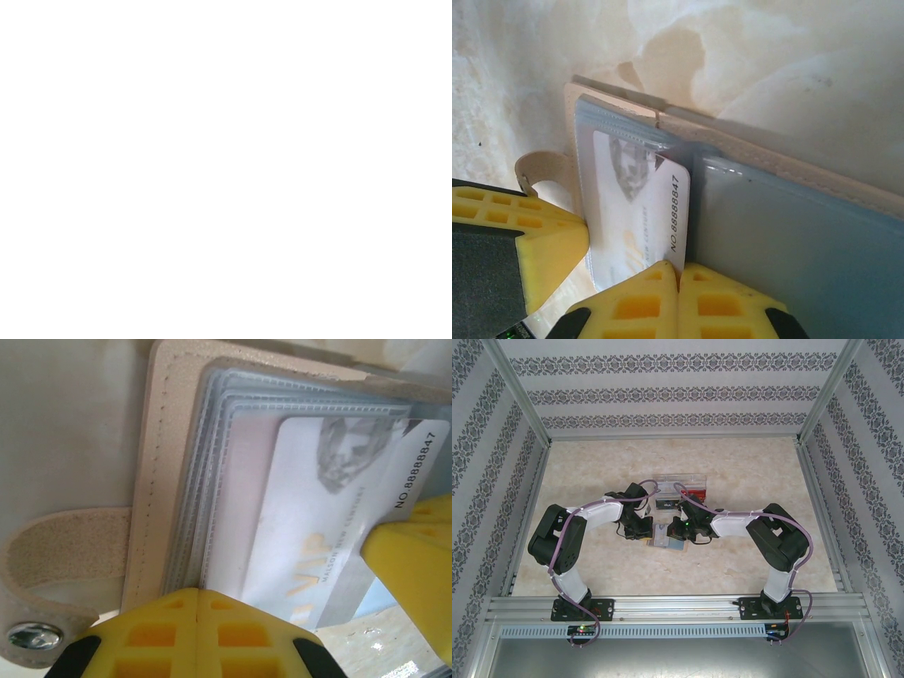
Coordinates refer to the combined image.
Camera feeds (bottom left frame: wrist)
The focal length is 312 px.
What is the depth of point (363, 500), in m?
0.093
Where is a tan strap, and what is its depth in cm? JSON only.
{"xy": [57, 547], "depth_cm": 7.5}
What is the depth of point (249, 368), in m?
0.068
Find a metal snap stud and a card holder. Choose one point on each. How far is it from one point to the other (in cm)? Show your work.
Metal snap stud: at (35, 637), depth ≈ 6.2 cm
Card holder: at (161, 449), depth ≈ 7.1 cm
Gap across the image ≈ 4.6 cm
Depth gap = 7.1 - 6.2 = 0.9 cm
Straight-line distance = √(gap across the image² + depth gap²) = √(4.6² + 0.9²) = 4.7 cm
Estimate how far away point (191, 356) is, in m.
0.065
